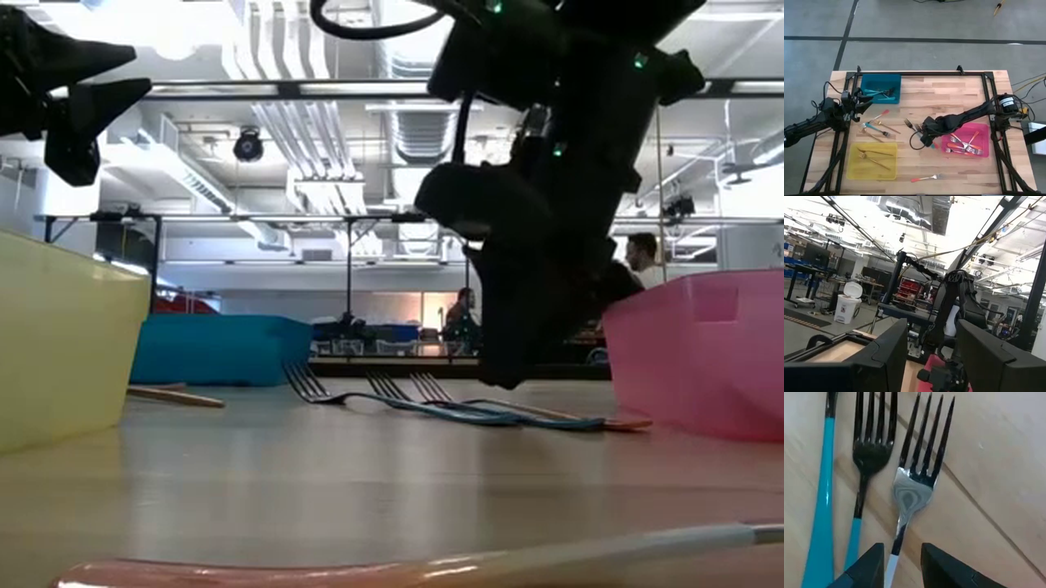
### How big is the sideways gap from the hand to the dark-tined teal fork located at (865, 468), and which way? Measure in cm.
Left 2.3 cm

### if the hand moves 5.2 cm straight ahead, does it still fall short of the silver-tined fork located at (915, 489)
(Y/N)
N

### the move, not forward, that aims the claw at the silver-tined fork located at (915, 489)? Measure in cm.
Right 0.5 cm / up 2.5 cm

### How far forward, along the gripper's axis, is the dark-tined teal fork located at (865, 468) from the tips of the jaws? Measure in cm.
3.5 cm

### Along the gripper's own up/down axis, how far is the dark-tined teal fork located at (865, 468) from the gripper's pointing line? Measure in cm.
Up 3.5 cm

